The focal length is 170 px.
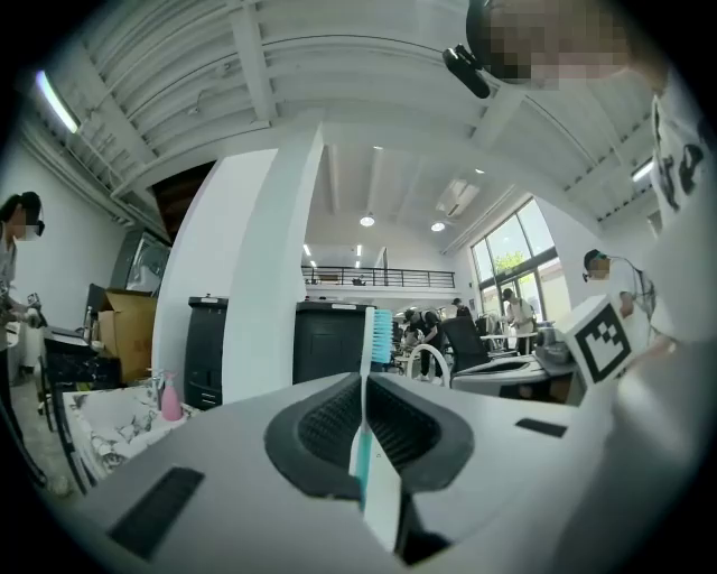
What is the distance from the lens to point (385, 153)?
408.3cm

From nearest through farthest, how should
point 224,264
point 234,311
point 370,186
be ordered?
point 234,311, point 224,264, point 370,186

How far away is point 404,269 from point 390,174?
12.344 feet

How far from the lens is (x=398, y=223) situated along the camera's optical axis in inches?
281.18

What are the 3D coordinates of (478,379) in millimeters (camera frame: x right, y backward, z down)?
(124, -143, 99)

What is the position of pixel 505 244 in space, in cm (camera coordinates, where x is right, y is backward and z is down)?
(485.0, -455.0, -137.8)

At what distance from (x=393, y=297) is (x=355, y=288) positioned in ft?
5.158

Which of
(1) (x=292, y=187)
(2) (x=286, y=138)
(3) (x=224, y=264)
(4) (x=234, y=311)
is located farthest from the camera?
(3) (x=224, y=264)

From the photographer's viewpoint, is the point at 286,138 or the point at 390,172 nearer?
the point at 286,138

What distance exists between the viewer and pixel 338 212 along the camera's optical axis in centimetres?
687.7

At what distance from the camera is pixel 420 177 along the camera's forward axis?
4.734 metres

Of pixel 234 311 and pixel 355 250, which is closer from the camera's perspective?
pixel 234 311

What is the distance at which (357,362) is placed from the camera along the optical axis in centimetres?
86.5

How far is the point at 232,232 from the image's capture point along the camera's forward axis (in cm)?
123.3

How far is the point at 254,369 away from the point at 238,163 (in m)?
1.975

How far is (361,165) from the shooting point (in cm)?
473.5

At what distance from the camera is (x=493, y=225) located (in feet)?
15.690

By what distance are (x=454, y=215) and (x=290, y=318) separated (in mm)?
7286

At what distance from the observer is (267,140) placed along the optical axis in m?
1.082

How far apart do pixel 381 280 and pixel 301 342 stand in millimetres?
6218

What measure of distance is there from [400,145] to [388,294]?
5.797 m

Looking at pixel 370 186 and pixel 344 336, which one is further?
pixel 370 186

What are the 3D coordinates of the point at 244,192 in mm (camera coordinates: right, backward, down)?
(-1128, -1325, -913)
